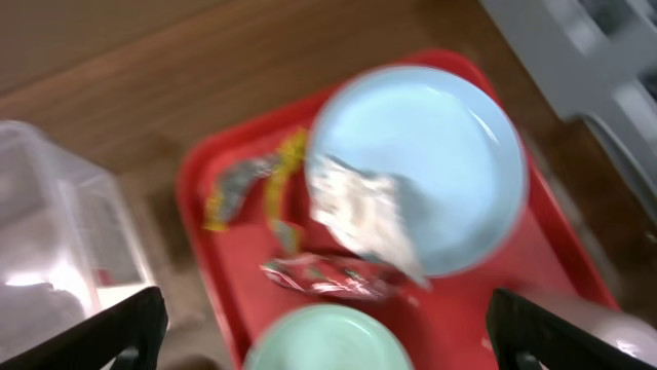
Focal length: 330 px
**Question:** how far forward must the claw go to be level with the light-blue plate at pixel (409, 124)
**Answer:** The light-blue plate at pixel (409, 124) is 23.0 centimeters ahead.

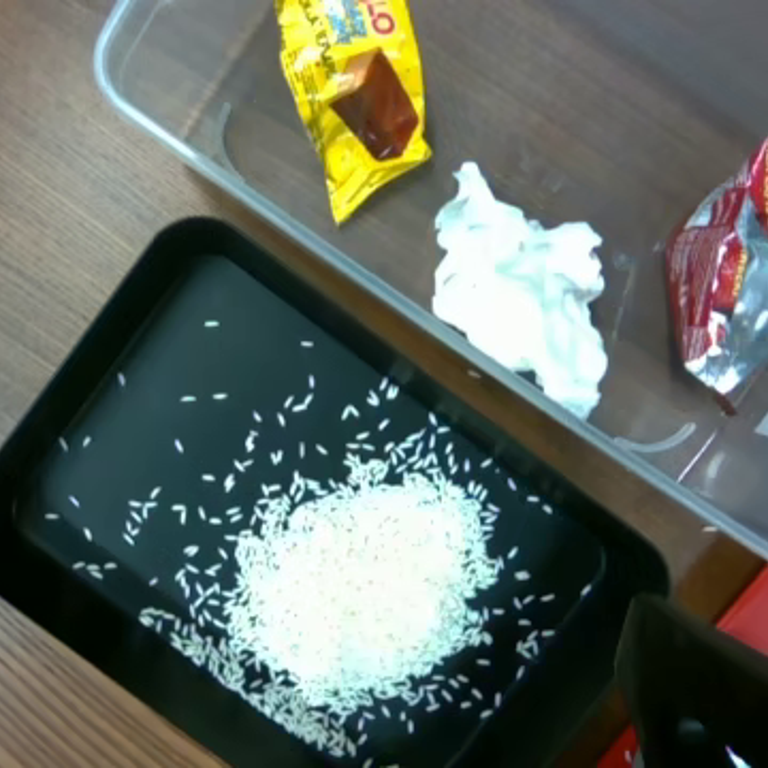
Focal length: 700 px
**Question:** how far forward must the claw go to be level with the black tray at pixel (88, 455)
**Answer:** The black tray at pixel (88, 455) is 21.5 centimeters ahead.

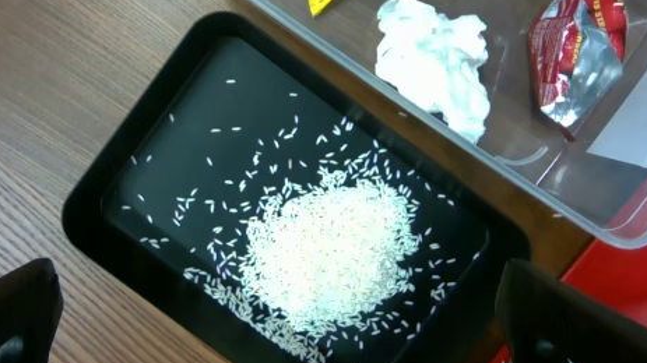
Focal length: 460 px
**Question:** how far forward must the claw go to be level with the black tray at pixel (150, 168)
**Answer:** The black tray at pixel (150, 168) is 21.5 centimeters ahead.

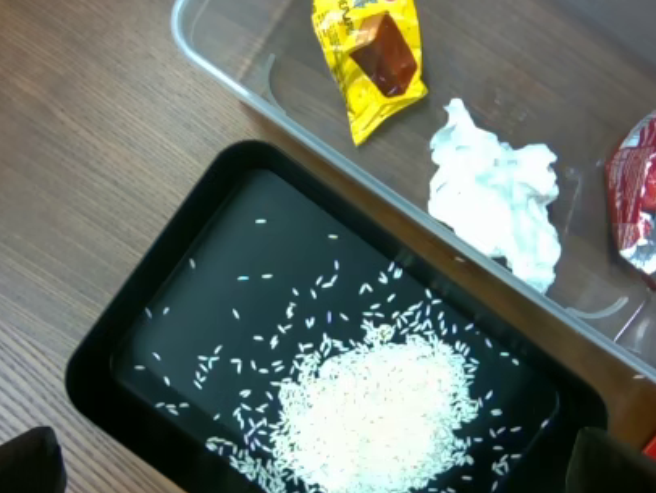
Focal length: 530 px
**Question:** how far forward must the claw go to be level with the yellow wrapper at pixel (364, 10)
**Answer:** The yellow wrapper at pixel (364, 10) is 23.3 centimeters ahead.

